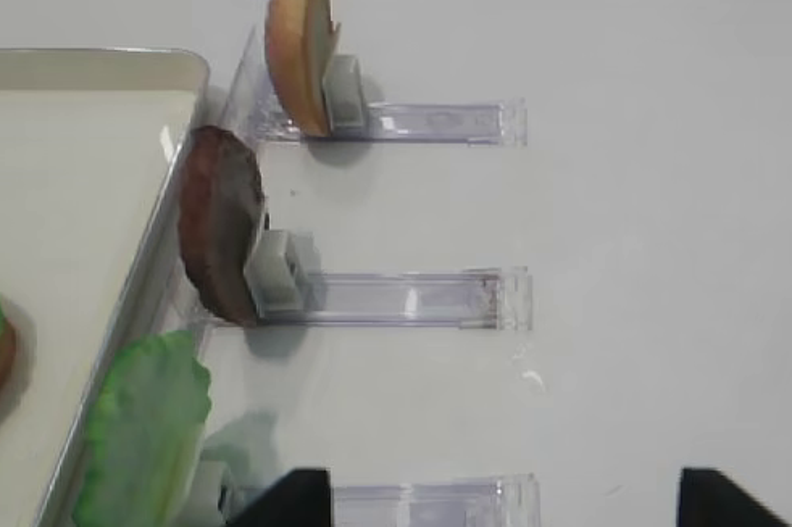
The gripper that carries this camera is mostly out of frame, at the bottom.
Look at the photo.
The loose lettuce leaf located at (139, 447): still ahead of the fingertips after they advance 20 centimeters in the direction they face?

No.

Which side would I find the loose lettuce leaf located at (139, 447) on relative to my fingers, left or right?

left

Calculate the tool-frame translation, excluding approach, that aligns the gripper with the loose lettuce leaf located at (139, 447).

12.4 centimeters to the left, then 6.0 centimeters down.

